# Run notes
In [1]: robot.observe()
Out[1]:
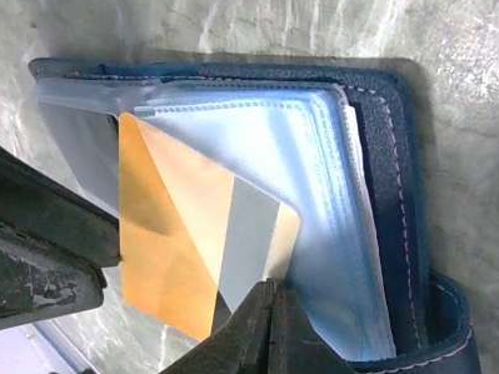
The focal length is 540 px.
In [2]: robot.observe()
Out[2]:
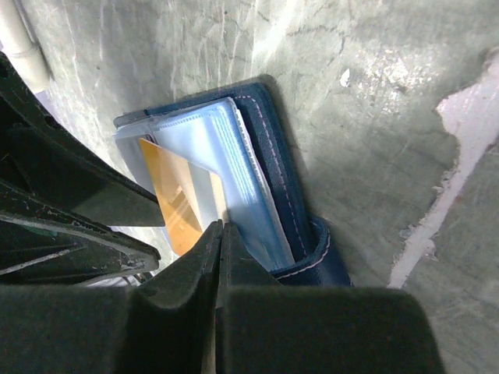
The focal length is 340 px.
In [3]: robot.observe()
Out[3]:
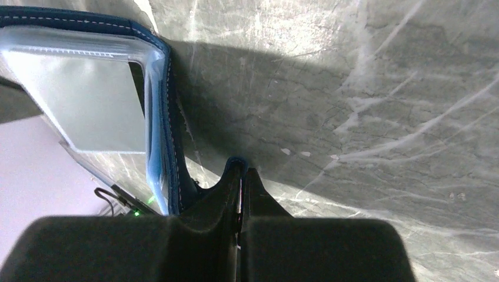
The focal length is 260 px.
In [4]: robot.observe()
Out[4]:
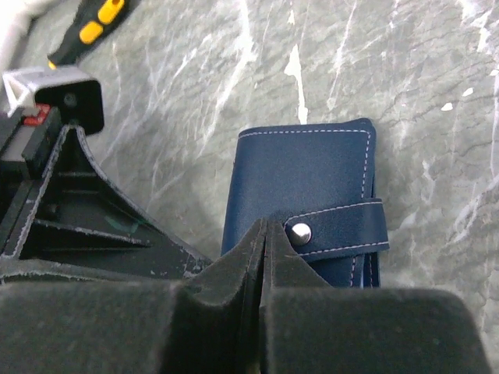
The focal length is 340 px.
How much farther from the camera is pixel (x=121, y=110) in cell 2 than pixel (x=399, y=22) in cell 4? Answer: 4.9 cm.
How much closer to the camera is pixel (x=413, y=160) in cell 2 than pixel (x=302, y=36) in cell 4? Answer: 12.5 cm.
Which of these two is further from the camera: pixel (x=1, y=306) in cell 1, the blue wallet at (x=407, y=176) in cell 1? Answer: Pixel (x=1, y=306) in cell 1.
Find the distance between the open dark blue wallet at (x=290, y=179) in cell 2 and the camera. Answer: 10.3 cm.
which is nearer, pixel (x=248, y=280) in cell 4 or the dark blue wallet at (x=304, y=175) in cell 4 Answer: Pixel (x=248, y=280) in cell 4.
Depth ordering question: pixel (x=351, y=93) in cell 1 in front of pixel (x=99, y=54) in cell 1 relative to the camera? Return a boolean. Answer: True
